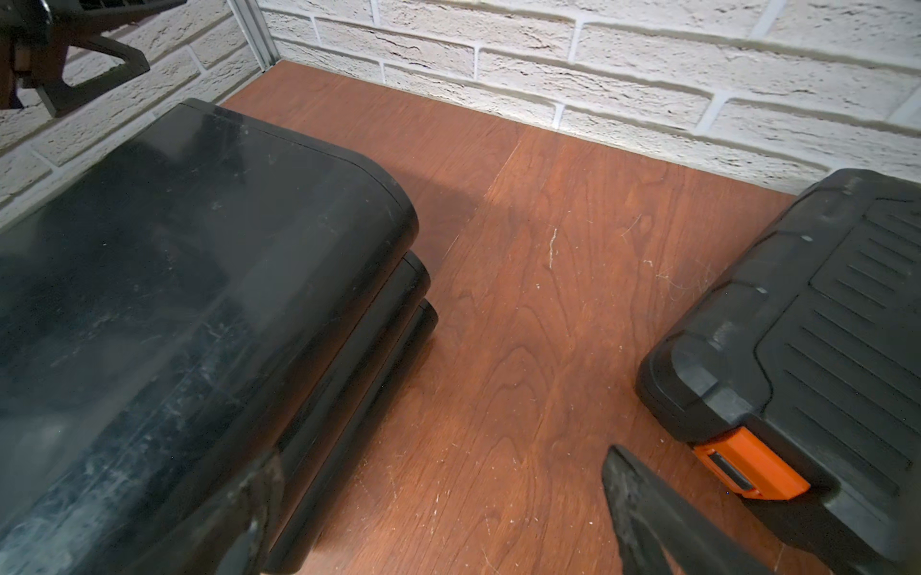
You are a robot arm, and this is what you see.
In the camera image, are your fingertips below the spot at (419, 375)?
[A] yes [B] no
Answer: [A]
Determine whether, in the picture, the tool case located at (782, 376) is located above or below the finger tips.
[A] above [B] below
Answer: [A]
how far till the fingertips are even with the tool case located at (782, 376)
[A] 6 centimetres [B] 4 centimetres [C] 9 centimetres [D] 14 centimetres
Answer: [C]
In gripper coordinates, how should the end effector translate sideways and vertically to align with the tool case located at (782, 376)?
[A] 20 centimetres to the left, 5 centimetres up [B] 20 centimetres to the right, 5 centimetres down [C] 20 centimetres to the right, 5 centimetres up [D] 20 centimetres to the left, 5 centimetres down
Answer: [B]
